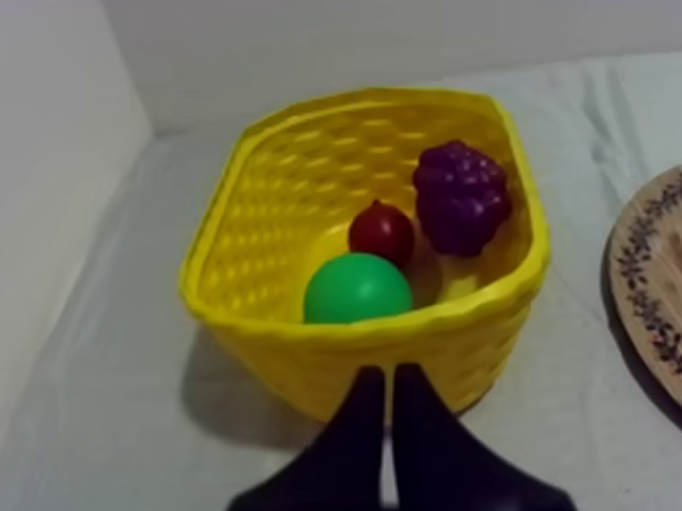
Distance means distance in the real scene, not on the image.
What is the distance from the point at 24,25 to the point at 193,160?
0.865 ft

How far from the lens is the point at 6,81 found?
1.391ft

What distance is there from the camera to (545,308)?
13.50 inches

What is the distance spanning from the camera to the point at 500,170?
328 mm

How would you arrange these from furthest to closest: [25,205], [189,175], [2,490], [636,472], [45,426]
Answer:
[189,175] → [25,205] → [45,426] → [2,490] → [636,472]

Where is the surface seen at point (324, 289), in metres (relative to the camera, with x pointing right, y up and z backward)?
(-0.009, -0.018, -0.291)

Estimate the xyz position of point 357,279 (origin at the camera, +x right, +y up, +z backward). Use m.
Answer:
(0.009, -0.013, -0.288)

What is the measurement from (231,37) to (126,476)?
0.510 m

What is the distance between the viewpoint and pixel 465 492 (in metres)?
0.069

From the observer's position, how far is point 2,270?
409 mm

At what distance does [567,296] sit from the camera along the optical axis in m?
0.343

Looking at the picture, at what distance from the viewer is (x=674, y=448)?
0.240m

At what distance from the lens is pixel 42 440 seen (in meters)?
0.363

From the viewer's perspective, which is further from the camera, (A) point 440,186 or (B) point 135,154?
(B) point 135,154

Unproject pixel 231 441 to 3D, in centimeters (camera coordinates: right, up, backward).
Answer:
(-7.0, -11.8, -32.5)

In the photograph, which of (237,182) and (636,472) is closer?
(636,472)

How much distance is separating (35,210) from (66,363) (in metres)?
0.153

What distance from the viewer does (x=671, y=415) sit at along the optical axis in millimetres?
255

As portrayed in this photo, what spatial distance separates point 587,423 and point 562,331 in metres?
0.070

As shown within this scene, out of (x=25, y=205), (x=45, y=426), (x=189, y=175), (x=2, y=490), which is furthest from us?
(x=189, y=175)

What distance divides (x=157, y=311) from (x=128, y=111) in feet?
1.102

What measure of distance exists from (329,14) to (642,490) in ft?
1.872
